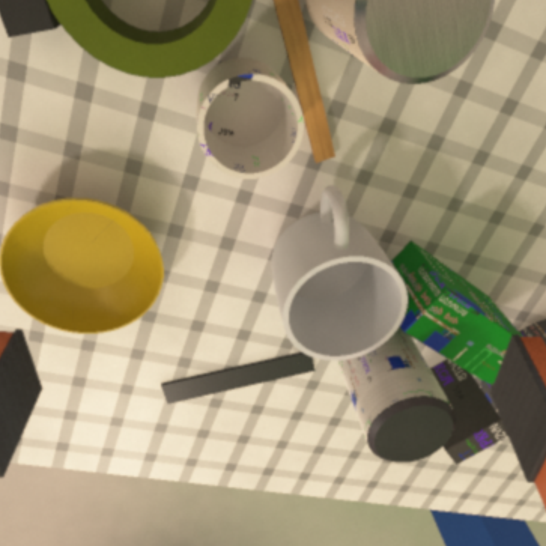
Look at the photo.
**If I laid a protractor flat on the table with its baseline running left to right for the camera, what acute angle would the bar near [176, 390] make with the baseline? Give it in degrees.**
9

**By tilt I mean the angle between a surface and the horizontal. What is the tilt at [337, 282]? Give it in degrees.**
0

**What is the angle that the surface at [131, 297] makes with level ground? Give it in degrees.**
48

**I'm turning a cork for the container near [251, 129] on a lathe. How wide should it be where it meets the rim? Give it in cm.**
5.7

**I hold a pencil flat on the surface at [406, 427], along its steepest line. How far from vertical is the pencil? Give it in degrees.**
90

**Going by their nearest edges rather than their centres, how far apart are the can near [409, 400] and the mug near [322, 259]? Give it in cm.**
1.1

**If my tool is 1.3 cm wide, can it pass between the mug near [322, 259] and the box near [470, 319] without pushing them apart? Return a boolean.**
False

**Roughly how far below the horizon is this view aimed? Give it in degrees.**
57

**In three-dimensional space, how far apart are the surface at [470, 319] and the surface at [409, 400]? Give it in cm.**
8.0

